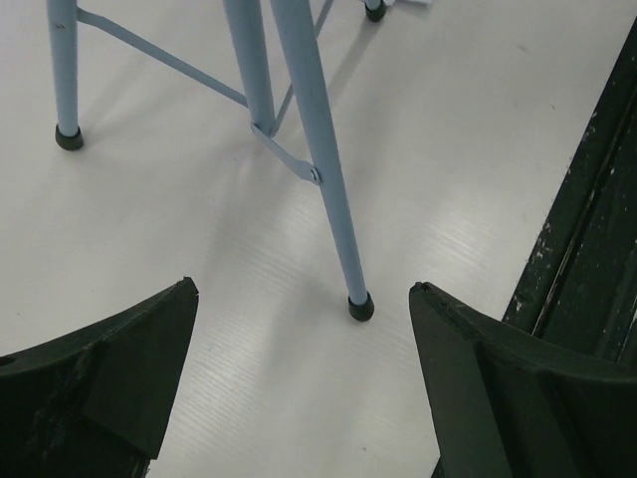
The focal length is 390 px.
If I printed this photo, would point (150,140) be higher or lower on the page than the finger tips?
higher
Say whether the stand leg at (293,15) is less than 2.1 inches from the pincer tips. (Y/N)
N
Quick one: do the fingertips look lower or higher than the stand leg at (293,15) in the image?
lower
